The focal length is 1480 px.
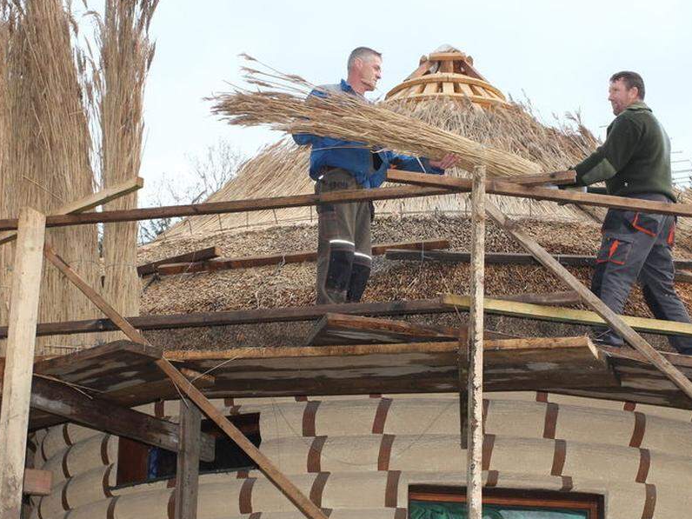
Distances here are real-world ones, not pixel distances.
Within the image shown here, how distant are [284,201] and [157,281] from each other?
3.01 metres

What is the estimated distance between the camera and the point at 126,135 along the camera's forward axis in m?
8.61

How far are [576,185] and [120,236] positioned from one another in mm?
2652

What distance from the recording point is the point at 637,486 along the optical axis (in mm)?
8014

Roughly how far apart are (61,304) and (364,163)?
1956 millimetres

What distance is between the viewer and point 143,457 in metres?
8.58

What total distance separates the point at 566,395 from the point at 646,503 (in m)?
0.71

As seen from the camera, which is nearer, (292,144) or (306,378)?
(306,378)

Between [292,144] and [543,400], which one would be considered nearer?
[543,400]

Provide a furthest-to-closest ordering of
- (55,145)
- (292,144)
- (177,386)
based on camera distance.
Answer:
(292,144)
(55,145)
(177,386)

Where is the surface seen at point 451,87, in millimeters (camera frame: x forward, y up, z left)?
(11833, 1376, -845)

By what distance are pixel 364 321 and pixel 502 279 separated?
1978mm

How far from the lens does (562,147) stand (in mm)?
10188

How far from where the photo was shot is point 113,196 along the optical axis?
24.4 ft

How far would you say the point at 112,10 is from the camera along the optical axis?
8578 mm

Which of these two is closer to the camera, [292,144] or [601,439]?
[601,439]

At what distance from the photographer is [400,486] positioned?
7.96 metres

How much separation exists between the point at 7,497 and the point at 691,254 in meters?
5.11

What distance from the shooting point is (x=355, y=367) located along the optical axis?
7508 millimetres

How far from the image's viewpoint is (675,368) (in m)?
6.92

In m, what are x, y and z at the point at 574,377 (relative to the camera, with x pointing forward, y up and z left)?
(7.57, -0.60, -1.17)

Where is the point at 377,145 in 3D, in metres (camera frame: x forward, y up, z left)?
(7.66, 0.59, -0.16)

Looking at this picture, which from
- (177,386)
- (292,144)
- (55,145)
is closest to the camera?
(177,386)
